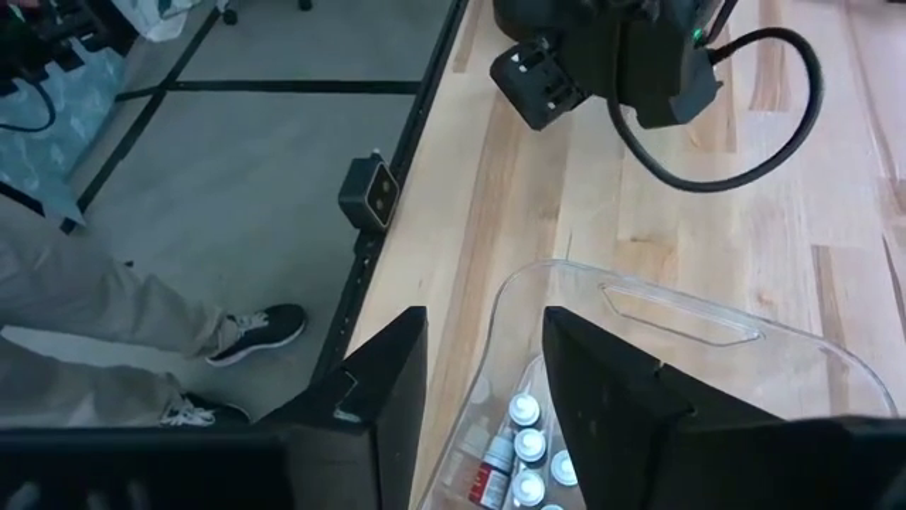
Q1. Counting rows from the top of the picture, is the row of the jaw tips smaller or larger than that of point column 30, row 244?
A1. Larger

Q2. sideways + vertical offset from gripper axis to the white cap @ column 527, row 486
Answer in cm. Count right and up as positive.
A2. [3.1, -15.2]

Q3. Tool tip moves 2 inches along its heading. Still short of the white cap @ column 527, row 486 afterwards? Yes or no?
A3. Yes

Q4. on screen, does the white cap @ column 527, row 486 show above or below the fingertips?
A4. Below

